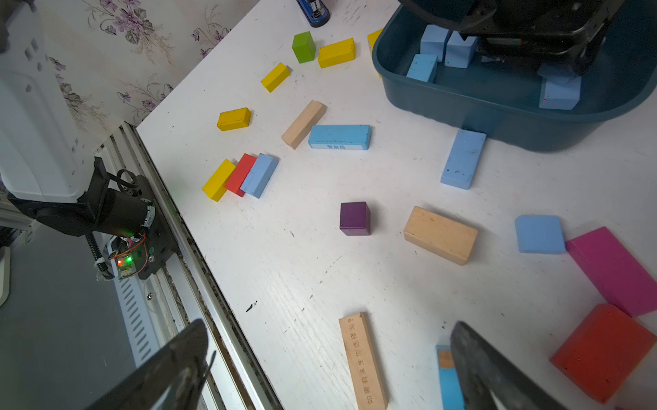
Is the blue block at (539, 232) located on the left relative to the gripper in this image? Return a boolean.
False
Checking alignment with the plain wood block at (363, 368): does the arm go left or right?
right
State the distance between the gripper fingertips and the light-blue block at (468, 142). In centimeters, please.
25.1
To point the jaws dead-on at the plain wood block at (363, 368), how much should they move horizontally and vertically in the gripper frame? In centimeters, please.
right 3.1, down 13.5
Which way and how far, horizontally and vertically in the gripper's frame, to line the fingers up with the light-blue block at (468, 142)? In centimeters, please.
right 15.3, up 3.0
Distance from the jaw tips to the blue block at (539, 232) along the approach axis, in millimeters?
114
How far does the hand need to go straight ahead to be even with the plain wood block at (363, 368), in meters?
0.066
